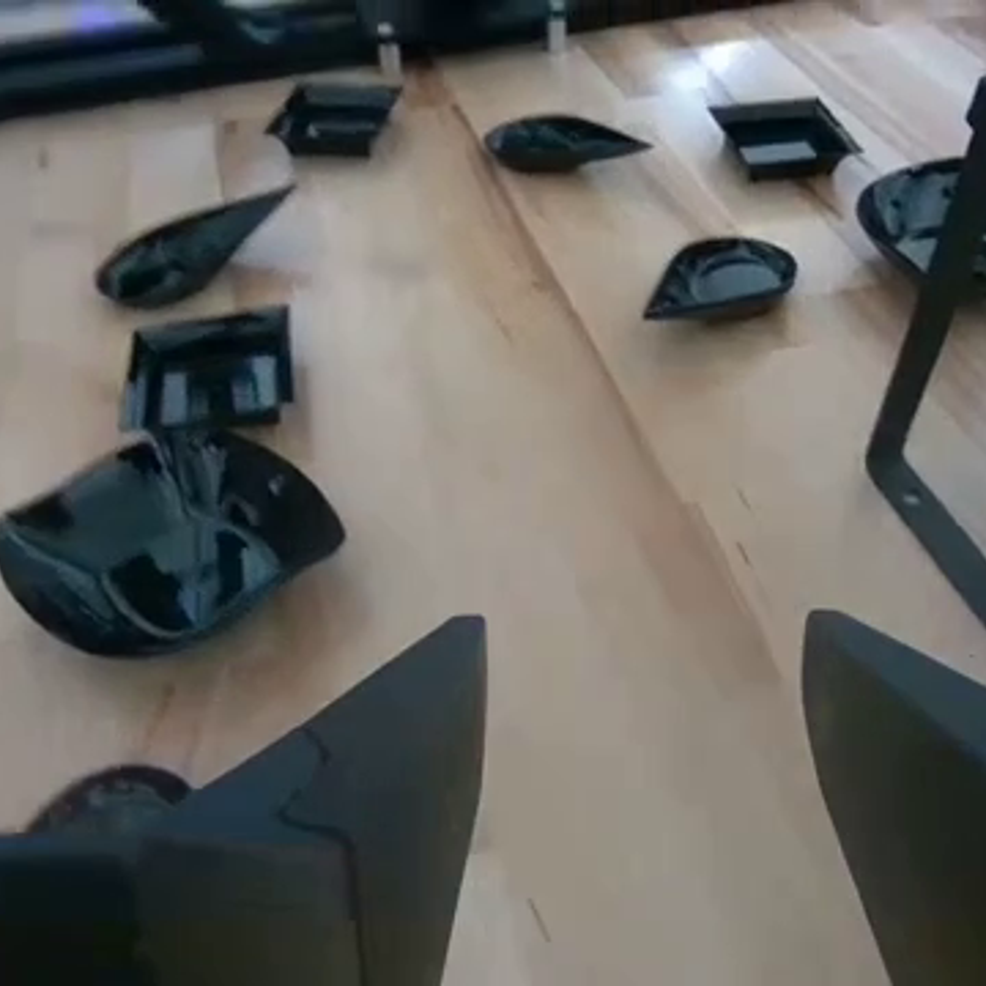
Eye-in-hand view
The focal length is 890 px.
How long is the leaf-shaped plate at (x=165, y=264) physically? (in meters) It measures roughly 0.079 metres.
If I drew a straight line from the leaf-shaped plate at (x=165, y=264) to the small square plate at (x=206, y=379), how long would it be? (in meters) Close to 0.083 metres.
